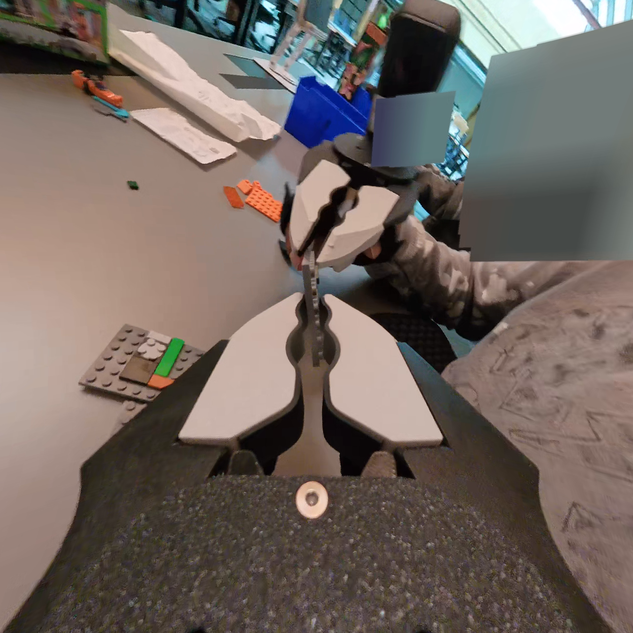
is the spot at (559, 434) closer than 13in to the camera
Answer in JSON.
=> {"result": true}
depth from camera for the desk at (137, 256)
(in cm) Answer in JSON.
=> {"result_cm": 22.2}
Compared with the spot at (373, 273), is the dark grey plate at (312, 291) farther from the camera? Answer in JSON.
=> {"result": false}
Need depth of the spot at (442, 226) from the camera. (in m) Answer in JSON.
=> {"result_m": 0.750}
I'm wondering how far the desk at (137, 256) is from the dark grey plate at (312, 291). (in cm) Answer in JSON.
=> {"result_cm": 18.6}
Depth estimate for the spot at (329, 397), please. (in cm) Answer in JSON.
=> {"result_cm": 7.4}
